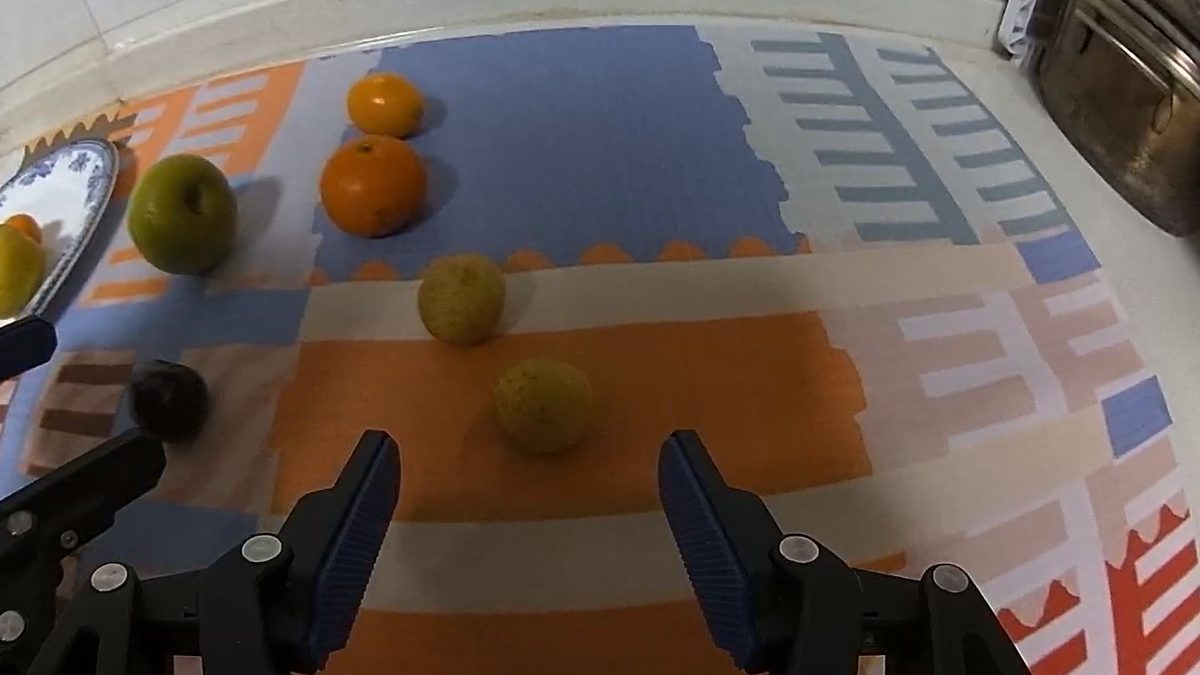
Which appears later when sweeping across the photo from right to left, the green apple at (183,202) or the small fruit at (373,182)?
the green apple
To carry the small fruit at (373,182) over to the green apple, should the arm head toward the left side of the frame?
yes
